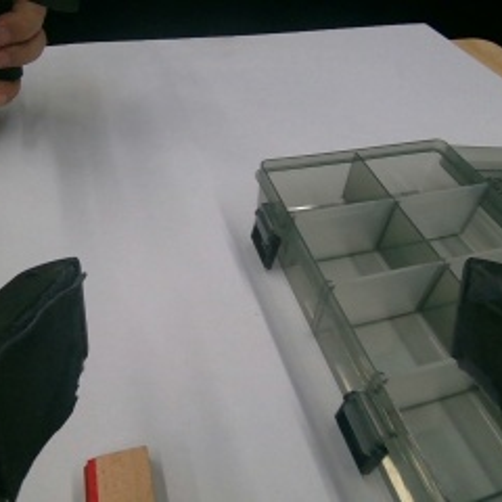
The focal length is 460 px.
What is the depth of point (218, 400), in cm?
21.0
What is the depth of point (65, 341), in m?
0.082
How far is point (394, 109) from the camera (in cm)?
40.8
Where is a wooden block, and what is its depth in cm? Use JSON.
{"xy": [116, 471], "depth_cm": 17.1}
